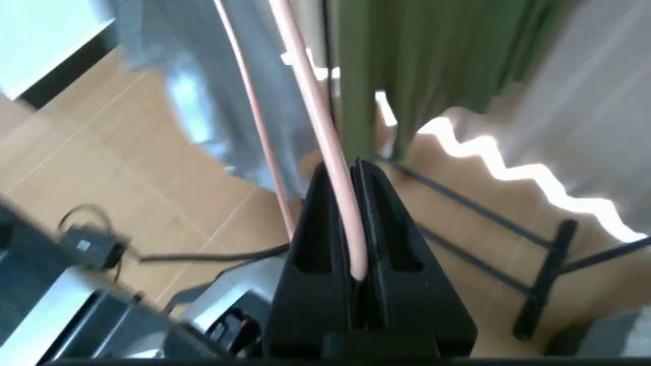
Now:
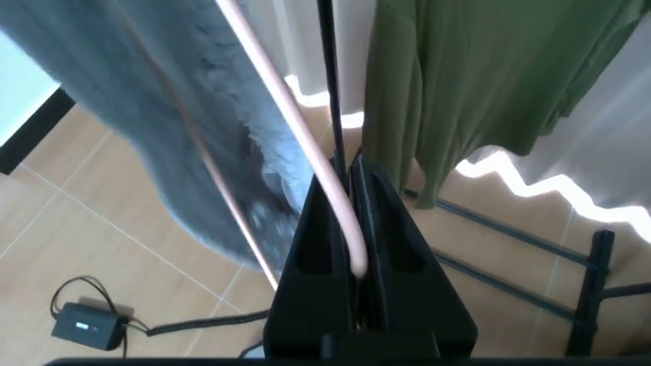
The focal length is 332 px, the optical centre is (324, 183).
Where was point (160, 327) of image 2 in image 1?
[152, 256]
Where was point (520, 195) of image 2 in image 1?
[498, 178]
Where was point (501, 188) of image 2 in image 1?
[483, 171]
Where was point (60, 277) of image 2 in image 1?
[70, 204]
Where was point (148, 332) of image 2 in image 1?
[140, 260]
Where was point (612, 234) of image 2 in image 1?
[577, 223]
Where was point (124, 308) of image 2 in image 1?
[123, 236]
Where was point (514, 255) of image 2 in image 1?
[483, 232]
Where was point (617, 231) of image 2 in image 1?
[582, 221]
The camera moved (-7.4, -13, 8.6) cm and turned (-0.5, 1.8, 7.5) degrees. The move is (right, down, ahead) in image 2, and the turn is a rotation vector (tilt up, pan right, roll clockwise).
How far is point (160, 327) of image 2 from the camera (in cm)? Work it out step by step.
Same point in image 1: (152, 256)
Lens distortion: small
Without the rotation = (152, 256) rotated by (0.5, -1.8, -7.5) degrees = (150, 277)
Parallax in y = 277 − 327 = -50 px
Pixels from centre = 277 − 183 = 94 px
Depth = (focal length × move down − pixels from centre × move ahead) ÷ parallax = (332 × (-13) − 94 × 8.6) ÷ (-50) = (-4316 − 808.4) ÷ (-50) = -5124.4 ÷ (-50) = 102.5 cm
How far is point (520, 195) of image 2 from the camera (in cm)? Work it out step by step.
Same point in image 1: (498, 178)
Lens distortion: small
Without the rotation = (498, 178) rotated by (0.5, -1.8, -7.5) degrees = (483, 154)
Parallax in y = 154 − 195 = -41 px
Pixels from centre = 154 − 183 = -29 px
Depth = (focal length × move down − pixels from centre × move ahead) ÷ parallax = (332 × (-13) − (-29) × 8.6) ÷ (-41) = (-4316 − (-249.4)) ÷ (-41) = -4066.6 ÷ (-41) = 99.2 cm
